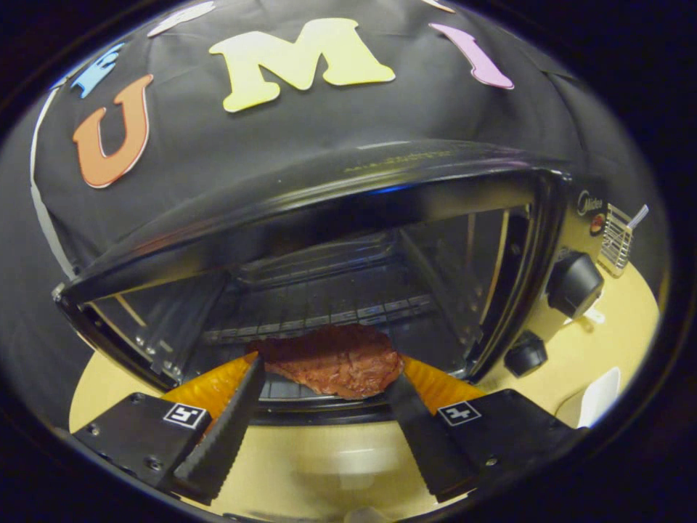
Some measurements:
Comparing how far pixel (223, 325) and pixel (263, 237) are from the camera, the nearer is pixel (263, 237).
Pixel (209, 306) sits 233 mm from the camera.
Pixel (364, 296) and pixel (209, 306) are 178 mm apart.
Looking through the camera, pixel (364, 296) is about 237 mm away.
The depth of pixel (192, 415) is 54 mm.
